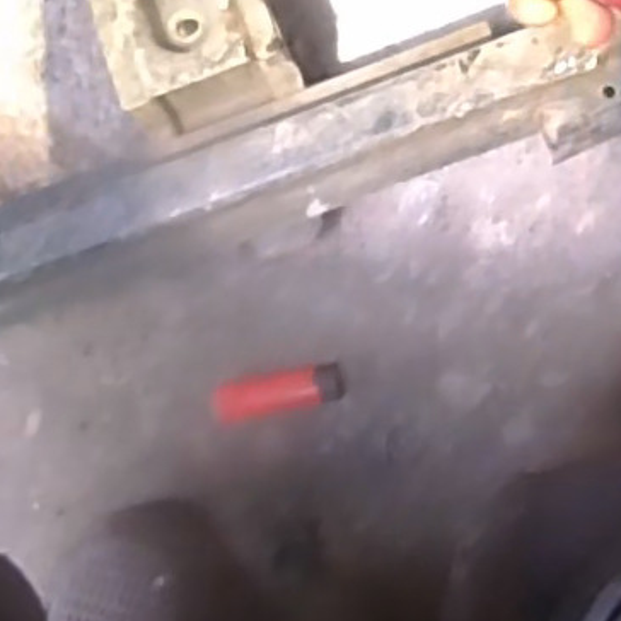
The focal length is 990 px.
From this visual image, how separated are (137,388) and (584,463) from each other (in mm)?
287

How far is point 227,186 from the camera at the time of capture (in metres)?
0.534

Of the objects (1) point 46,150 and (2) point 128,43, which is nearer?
(2) point 128,43

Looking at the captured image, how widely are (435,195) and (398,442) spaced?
159 millimetres

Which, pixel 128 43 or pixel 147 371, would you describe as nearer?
pixel 128 43

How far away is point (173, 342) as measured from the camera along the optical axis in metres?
0.630

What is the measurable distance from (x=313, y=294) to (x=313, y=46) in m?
0.155

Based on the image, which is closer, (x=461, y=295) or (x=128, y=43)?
(x=128, y=43)

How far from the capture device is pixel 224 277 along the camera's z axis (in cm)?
63.8

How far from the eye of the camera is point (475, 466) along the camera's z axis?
638 millimetres

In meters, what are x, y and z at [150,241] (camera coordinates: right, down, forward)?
(-0.085, -0.038, 0.549)

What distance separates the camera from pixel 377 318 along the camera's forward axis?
62.8cm

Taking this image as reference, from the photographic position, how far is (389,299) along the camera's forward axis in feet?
2.058

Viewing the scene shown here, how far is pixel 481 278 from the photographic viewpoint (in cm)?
62.0

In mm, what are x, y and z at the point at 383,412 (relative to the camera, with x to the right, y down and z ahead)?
(47, 64, 636)

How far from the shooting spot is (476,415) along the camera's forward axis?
635 mm

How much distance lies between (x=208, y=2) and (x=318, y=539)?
33.6 centimetres

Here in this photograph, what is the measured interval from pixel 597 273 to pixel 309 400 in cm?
19.6

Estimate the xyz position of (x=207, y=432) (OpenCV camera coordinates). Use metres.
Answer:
(-0.062, 0.074, 0.631)

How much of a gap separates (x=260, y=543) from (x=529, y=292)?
23.1cm

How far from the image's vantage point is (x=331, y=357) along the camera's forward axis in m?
0.630
